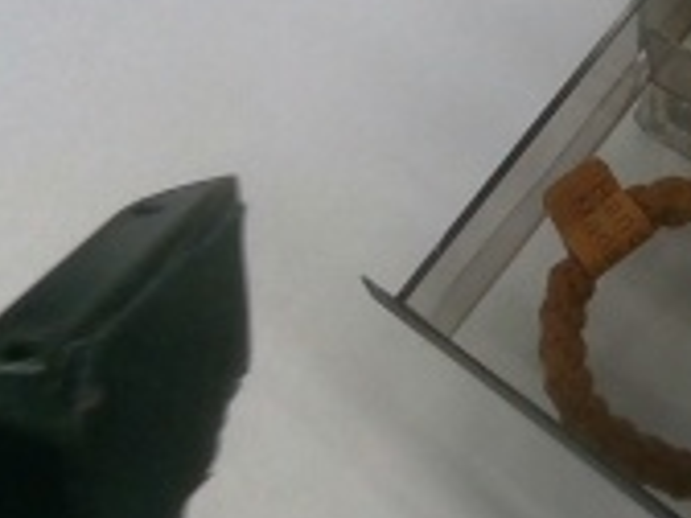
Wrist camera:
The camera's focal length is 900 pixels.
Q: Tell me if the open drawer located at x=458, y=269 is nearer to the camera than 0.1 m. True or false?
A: False.
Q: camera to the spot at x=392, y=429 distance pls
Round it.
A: 0.19 m.
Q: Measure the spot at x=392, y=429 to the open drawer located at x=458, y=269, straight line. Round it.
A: 0.06 m.
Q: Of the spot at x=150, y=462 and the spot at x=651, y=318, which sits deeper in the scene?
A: The spot at x=651, y=318.
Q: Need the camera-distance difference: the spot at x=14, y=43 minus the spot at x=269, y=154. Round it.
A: 0.04 m.
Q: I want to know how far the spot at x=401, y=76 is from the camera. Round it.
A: 0.23 m.
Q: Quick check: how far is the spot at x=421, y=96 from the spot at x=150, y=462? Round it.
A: 0.16 m.
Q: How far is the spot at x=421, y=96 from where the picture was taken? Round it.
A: 0.22 m.
